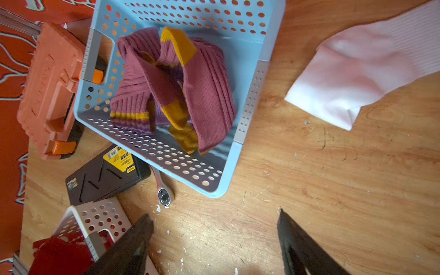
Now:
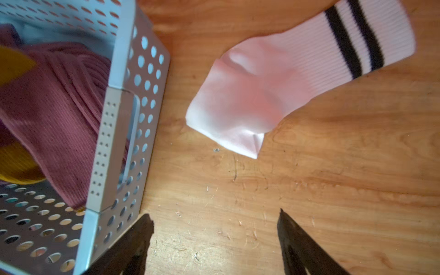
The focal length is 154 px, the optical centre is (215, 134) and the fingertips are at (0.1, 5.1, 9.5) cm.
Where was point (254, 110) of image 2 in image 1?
[357, 86]
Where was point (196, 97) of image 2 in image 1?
[301, 76]
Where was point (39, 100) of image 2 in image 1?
[196, 73]
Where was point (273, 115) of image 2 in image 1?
[375, 92]
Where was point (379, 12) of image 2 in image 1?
out of view
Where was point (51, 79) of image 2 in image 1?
[202, 59]
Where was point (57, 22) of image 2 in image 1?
[190, 23]
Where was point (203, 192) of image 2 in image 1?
[291, 157]
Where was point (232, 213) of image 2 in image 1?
[318, 177]
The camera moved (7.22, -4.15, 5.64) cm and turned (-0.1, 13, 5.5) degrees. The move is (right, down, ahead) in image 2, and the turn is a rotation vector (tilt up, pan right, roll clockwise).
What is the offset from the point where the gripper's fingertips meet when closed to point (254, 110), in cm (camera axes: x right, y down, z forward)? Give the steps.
Same point in image 1: (357, 86)
Lens distortion: small
Without the rotation = (357, 86) rotated by (0.1, -13, -5.5) degrees = (299, 83)
Parallax in x = 299 - 254 = 45 px
Pixels from centre = 299 - 215 = 84 px
Depth = (focal length * move right - pixels from centre * move ahead) / parallax = (154 * 7.22 - 84 * 5.64) / 45 = (1111.88 - 473.76) / 45 = 638.12 / 45 = 14.2 cm
Right of the camera: about 3.6 cm
Down from the camera: about -2.0 cm
Offset = (right, down, depth) - fingertips = (3.6, -2.0, 14.2) - (0.1, 5.1, 9.5) = (3.5, -7.1, 4.7) cm
Would the fingertips close on that exact spot? no
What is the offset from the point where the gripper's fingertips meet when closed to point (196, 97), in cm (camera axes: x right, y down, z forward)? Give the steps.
Same point in image 1: (301, 76)
Lens distortion: small
Without the rotation = (301, 76) rotated by (0.1, -13, -5.5) degrees = (255, 75)
Parallax in x = 255 - 196 = 59 px
Pixels from centre = 255 - 215 = 40 px
Depth = (focal length * move right - pixels from centre * move ahead) / parallax = (154 * 7.22 - 40 * 5.64) / 59 = (1111.88 - 225.6) / 59 = 886.28 / 59 = 15.0 cm
Right of the camera: about -1.8 cm
Down from the camera: about -3.3 cm
Offset = (right, down, depth) - fingertips = (-1.8, -3.3, 15.0) - (0.1, 5.1, 9.5) = (-1.9, -8.4, 5.5) cm
Would the fingertips close on that exact spot? no
